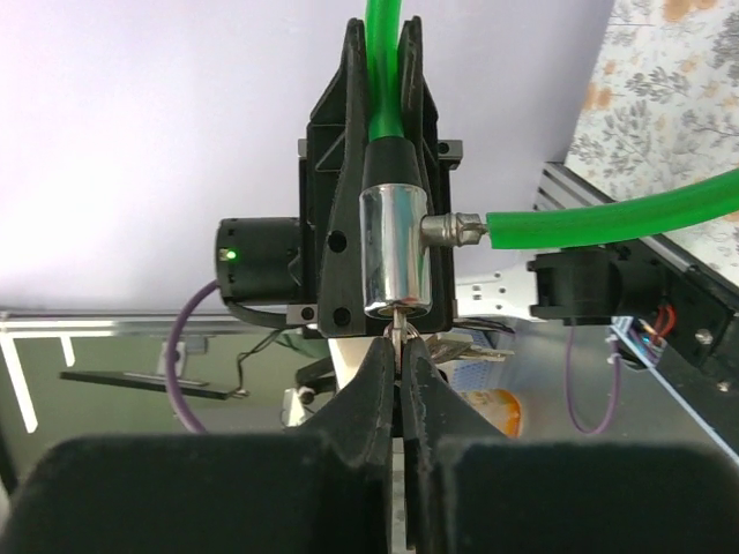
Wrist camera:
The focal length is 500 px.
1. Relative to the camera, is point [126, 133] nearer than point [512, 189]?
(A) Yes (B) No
(A) Yes
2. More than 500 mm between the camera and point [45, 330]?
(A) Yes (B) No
(A) Yes
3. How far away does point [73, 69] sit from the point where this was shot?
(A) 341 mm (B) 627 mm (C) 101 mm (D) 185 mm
(B) 627 mm
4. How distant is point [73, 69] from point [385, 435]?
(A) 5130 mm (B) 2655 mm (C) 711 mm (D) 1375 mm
(C) 711 mm
